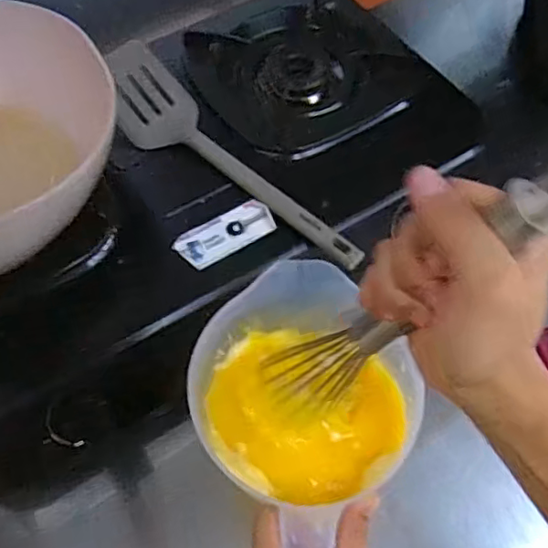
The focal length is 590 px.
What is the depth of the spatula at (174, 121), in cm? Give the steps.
Edge pixels: (116, 47), (350, 269)
Actual size ~ 29.5 cm
Size in pixels = sqrt((350 - 116)**2 + (269 - 47)**2) = 323 px
Distance from the camera = focal length * actual size / size in pixels = 590 * 29.5 / 323 = 53.9 cm
